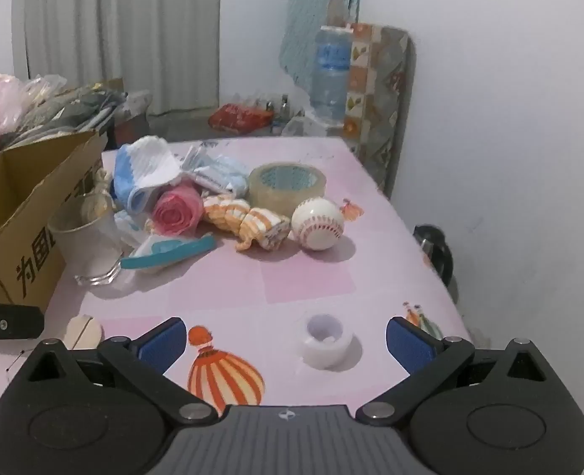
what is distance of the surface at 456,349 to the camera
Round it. It's roughly 8 cm from the lens.
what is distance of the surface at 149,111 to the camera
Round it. It's roughly 255 cm from the lens.
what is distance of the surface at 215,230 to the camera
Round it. It's roughly 37 cm from the lens.
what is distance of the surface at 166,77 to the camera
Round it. It's roughly 246 cm from the lens.
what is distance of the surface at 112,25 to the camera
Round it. It's roughly 197 cm from the lens.
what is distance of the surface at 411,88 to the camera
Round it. It's roughly 96 cm from the lens.
